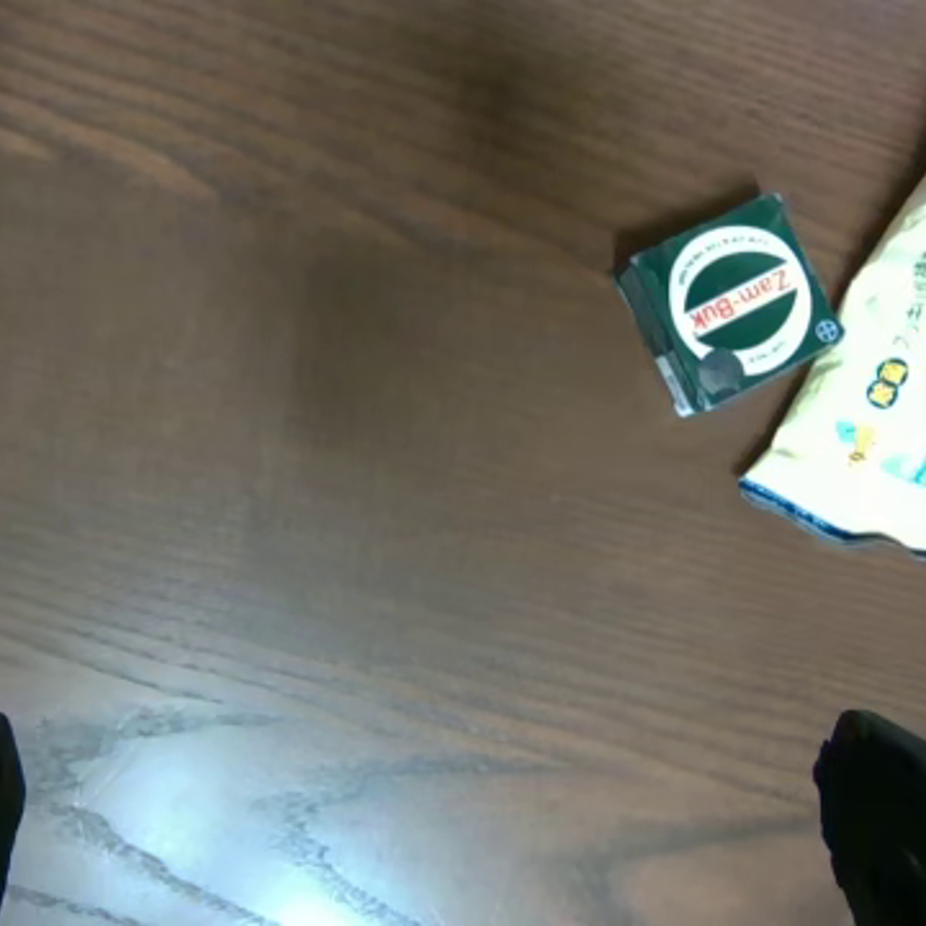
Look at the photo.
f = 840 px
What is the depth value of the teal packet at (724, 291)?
304 millimeters
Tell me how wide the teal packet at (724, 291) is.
66 millimeters
